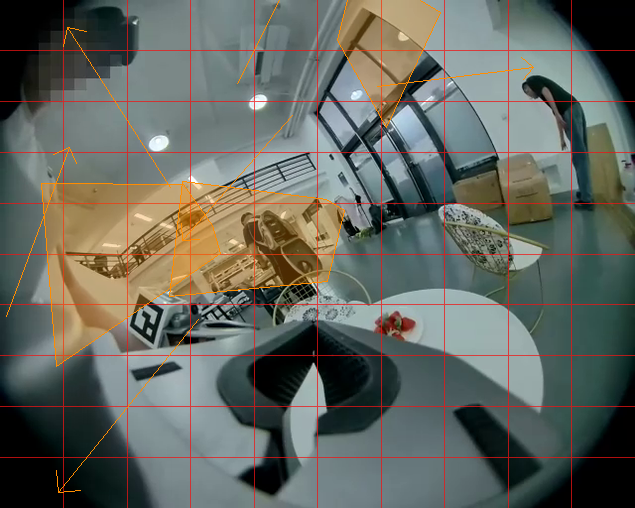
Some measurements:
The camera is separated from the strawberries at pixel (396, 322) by 23 cm.
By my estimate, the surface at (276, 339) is 7 cm from the camera.
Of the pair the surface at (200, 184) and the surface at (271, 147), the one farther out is the surface at (271, 147).
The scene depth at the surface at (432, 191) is 285 cm.
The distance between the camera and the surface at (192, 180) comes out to 353 cm.
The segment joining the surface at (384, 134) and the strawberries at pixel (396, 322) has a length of 426 cm.
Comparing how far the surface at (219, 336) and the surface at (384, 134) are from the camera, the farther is the surface at (384, 134).
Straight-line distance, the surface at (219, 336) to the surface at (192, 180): 545 cm.
